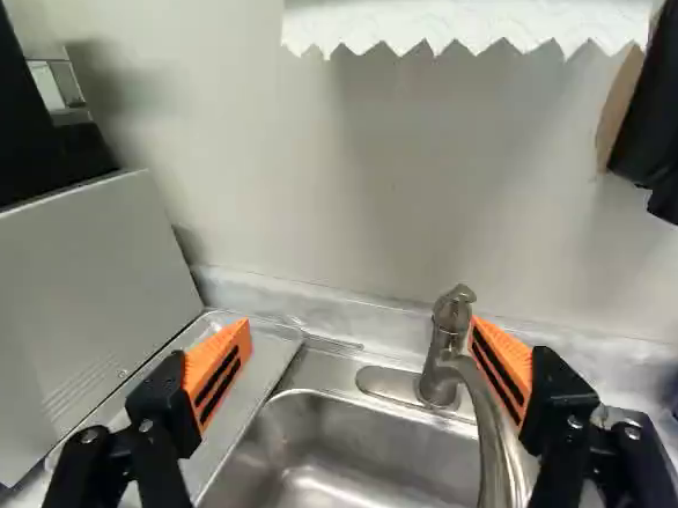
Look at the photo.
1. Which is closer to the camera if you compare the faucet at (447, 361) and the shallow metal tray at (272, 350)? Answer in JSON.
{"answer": "faucet"}
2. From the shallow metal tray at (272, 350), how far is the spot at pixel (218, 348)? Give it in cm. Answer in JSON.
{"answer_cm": 39.5}
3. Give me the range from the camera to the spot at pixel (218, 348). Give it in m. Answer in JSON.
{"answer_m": 0.146}
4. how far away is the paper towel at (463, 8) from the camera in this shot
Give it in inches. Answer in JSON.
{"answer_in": 6.1}
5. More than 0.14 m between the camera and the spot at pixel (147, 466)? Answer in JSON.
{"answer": false}
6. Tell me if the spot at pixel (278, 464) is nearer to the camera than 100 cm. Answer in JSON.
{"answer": true}
